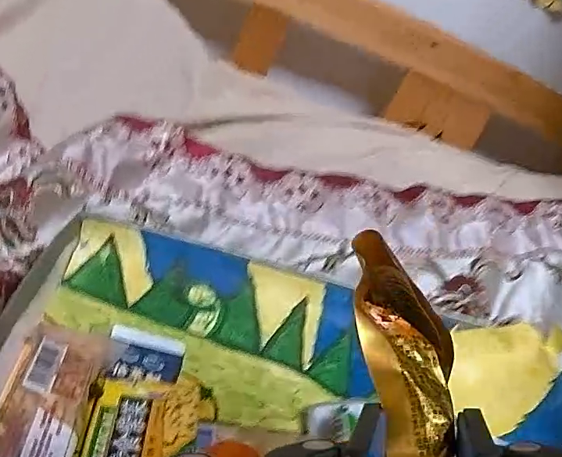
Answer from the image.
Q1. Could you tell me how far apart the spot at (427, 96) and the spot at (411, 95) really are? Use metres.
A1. 0.020 metres.

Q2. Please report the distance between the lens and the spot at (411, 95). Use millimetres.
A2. 654 millimetres.

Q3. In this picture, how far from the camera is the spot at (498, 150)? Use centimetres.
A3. 68.9 centimetres.

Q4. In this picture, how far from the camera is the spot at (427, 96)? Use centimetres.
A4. 65.5 centimetres.

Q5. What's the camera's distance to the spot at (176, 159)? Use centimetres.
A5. 49.0 centimetres.

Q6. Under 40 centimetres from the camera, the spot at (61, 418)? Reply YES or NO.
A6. YES.

